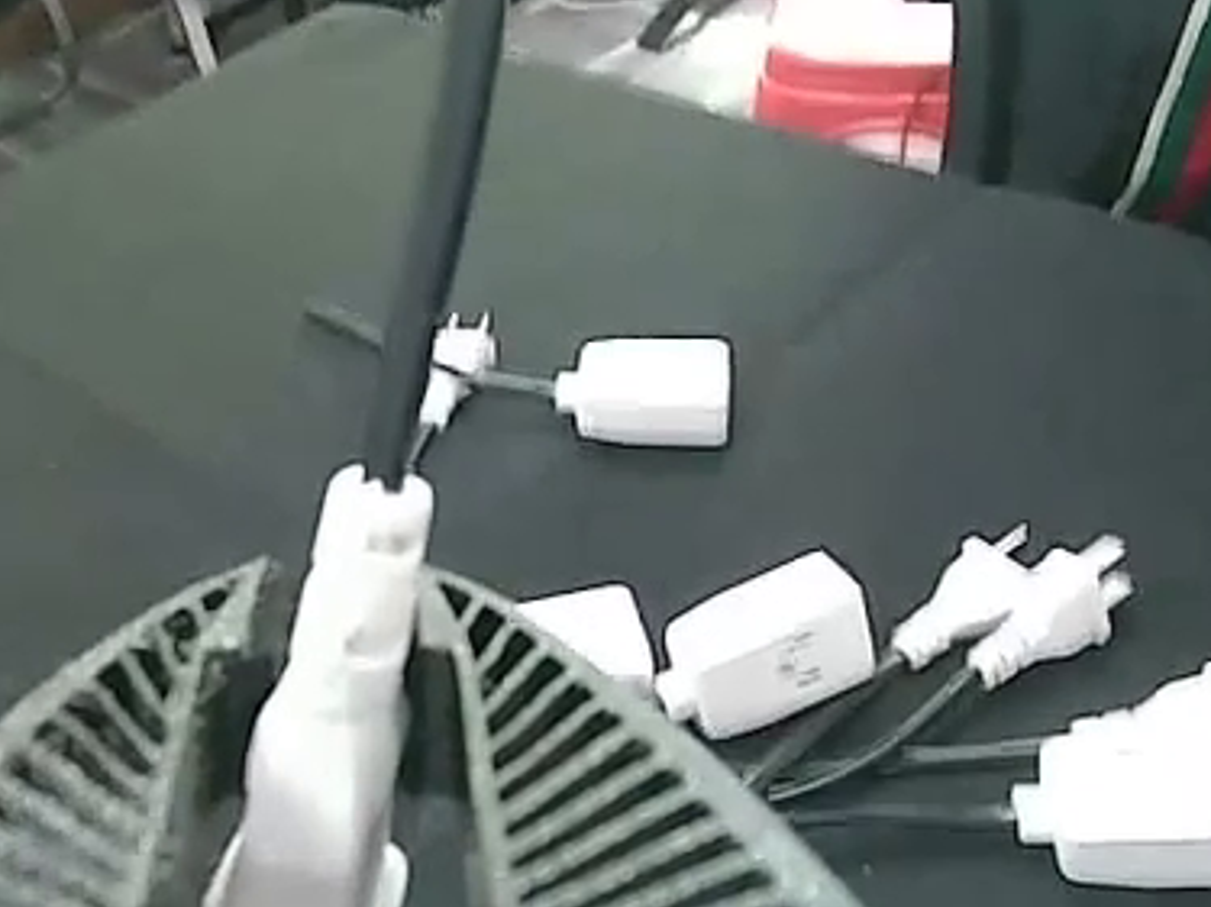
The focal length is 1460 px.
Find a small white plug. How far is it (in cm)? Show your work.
Location: (1067, 605)
Endpoints: (1032, 573), (1068, 656)
Size in pixels = √((1068 − 1032)² + (656 − 573)²) = 90 px
Real size ≈ 2.1 cm
Depth = focal length × real size ÷ size in pixels = 1460 × 2.1 ÷ 90 = 34.1 cm
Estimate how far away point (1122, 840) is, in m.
0.32
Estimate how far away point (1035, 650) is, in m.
0.36
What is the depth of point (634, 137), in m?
0.60
